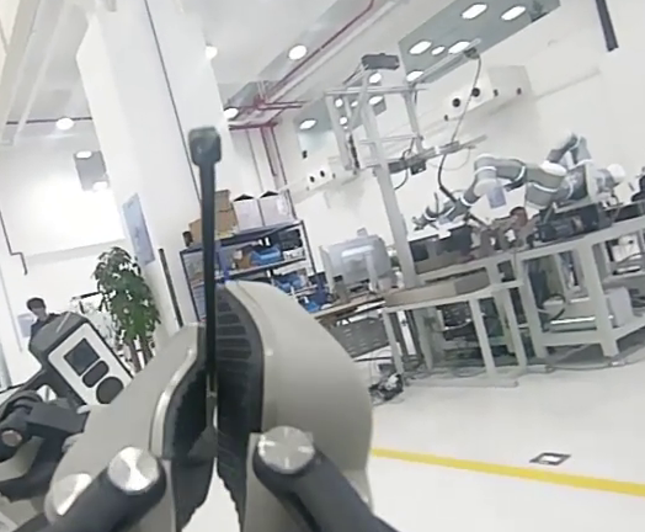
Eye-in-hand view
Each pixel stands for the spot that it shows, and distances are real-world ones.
The distance from pixel (563, 304) to pixel (149, 326) is 381 centimeters.
A string stretched from pixel (495, 463) to pixel (623, 526) would measure 69 centimeters.
Measured from the camera, pixel (563, 304) is 411 centimeters away.
In this photo, of pixel (623, 526) and pixel (74, 201), the one closer to the camera is pixel (623, 526).
As for pixel (149, 326) and pixel (495, 463), the farther away is pixel (149, 326).
Of pixel (376, 303) and pixel (588, 531), the more remote from the camera is pixel (376, 303).
The 3D distance between pixel (588, 531) and pixel (376, 303) comes to 276 centimeters.
